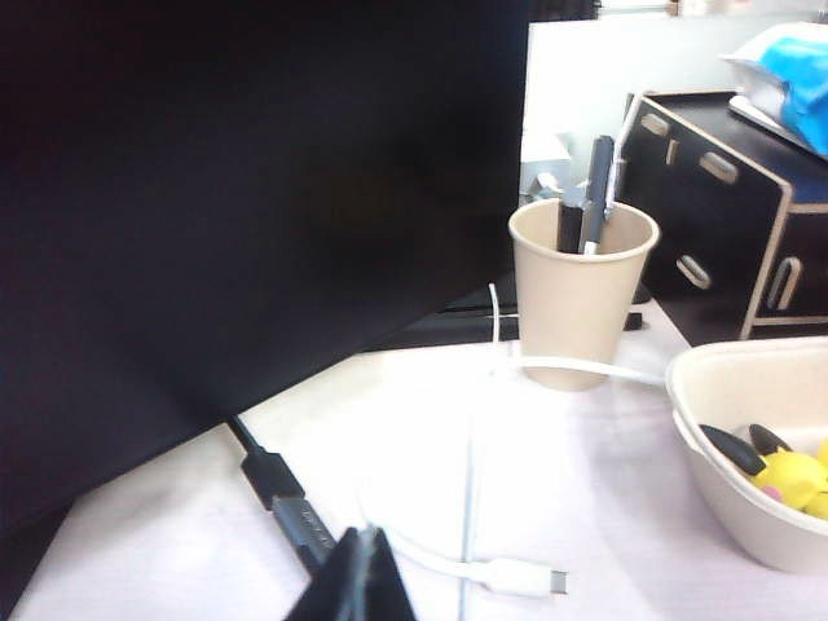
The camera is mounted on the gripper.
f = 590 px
(1) By how much should the gripper move forward to bring its tips level with the black monitor @ <234, 194>, in centimetres? Tell me briefly.
Solution: Something like 14.3 cm.
(2) If you want to line up with the paper box @ <725, 390>, is it a left or a right move? Tell me briefly.
Solution: right
(3) need to line up on the black monitor @ <234, 194>, how much each way
Answer in centimetres. Tell me briefly.
Solution: About 6.1 cm to the left and 1.3 cm up.
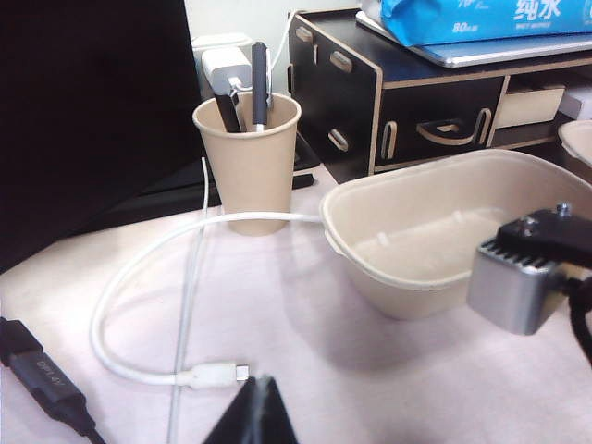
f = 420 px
(4) By how much should the gripper move forward to bring its tips level with the paper cup @ <248, 157>, in centimetres? Tell me briefly.
Solution: Something like 20.1 cm.
(5) If you want to line up with the paper cup @ <248, 157>, is it a left or a right move? Tell me briefly.
Solution: left
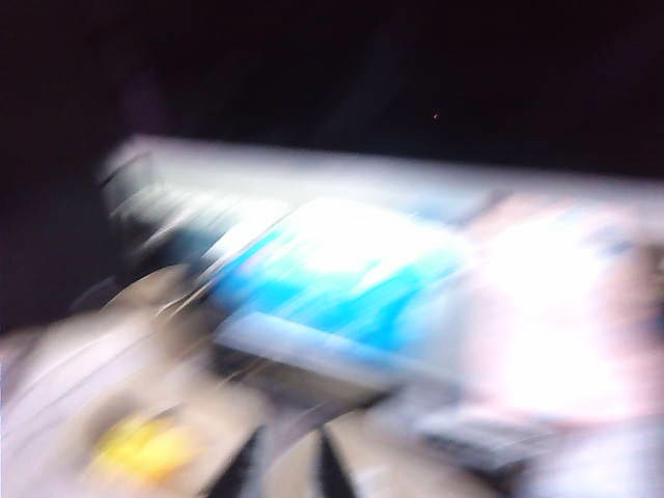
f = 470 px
(6) By how much should the gripper move forward to bring its tips level with the yellow blob @ <140, 451>, in centimetres? Tell me briefly.
Solution: Something like 22.8 cm.
(7) If you want to line up with the yellow blob @ <140, 451>, is it a left or a right move? Tell me briefly.
Solution: left
